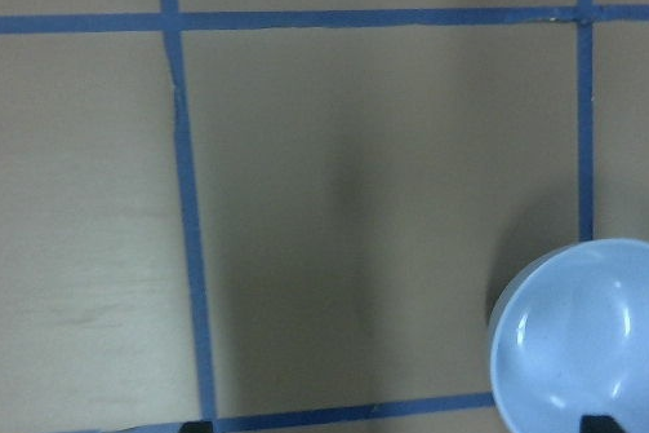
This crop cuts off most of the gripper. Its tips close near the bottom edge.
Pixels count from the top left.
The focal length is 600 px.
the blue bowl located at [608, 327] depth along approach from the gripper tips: 21.3 centimetres
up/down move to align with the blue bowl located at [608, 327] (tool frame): Down: 3.6 centimetres
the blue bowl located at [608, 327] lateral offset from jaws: Right: 15.0 centimetres
